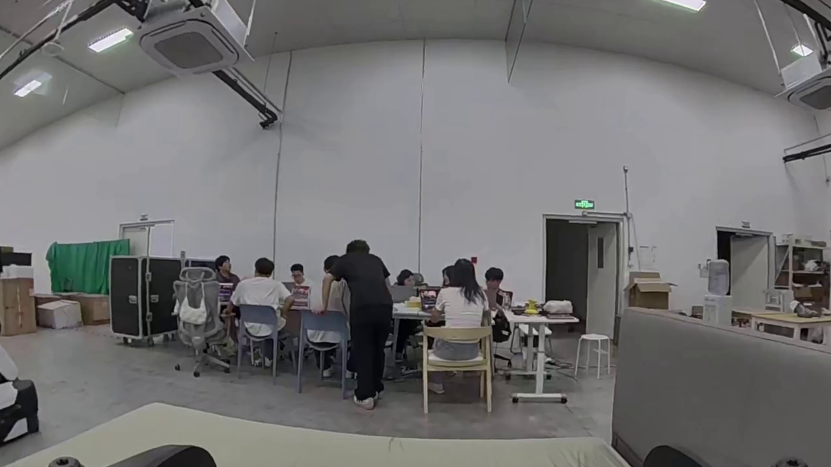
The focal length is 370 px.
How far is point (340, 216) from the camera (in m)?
6.094
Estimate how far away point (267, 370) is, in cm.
388.3
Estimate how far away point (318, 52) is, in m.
6.105
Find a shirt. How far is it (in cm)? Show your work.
Location: (361, 270)
Edges: (358, 251), (365, 307)
Size in the image = sqrt((365 - 358)^2 + (307 - 251)^2) = 56 px
Actual size: about 48.1 cm
Depth = focal length * actual size / size in the image = 370 * 48.1 / 56 = 317.8 cm
